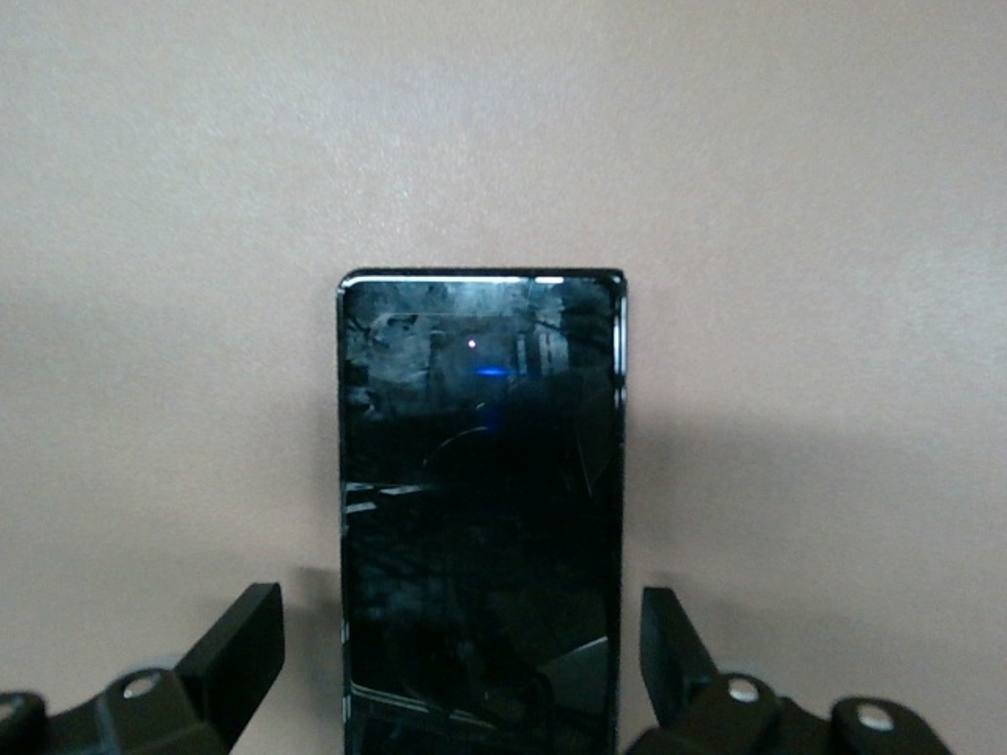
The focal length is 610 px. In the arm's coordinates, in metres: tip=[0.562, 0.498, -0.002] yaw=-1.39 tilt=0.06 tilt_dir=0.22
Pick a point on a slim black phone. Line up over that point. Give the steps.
Slim black phone: at (480, 519)
Where the gripper would land: (467, 601)
Gap right in the image ≈ 0.004 m
Gap up in the image ≈ 0.025 m
Image right, in the arm's axes = (cos(yaw), sin(yaw)) = (cos(-1.39), sin(-1.39)) = (0.180, -0.984)
Image up, in the arm's axes = (-sin(yaw), cos(yaw)) = (0.984, 0.180)
Move = gap right × image right + gap up × image up = 0.004 × (0.180, -0.984) + 0.025 × (0.984, 0.180) = (0.025, 0.001) m
Target = tip + move = (0.562, 0.498) + (0.025, 0.001) = (0.587, 0.499) m
Length of the move = √(0.025² + 0.001²) = 0.025 m
Lined up to begin with (within 0.02 m)? 0.025 ≥ 0.02, so no
